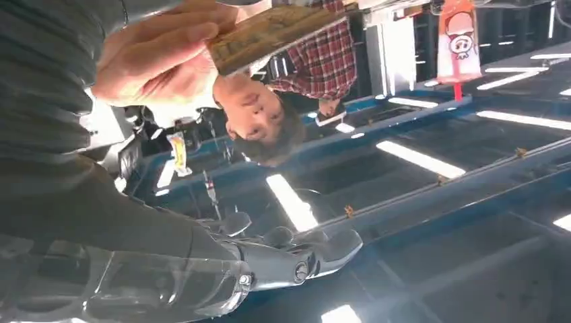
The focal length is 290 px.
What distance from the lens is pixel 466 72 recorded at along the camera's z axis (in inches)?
23.30
